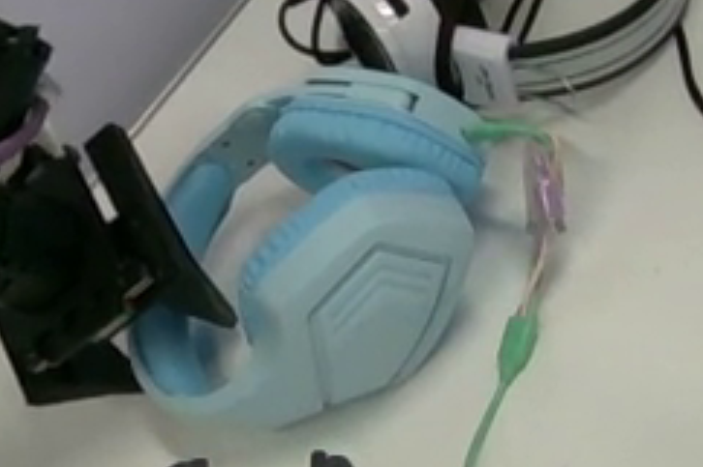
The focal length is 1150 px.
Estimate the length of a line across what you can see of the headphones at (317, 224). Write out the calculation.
Actual span ≈ 16.8 cm
Edges: (268, 423), (356, 74)
Span in pixels = √((356 - 268)² + (423 - 74)²) = 360 px
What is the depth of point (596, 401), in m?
0.48
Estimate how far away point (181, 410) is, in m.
0.53
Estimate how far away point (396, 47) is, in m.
0.58
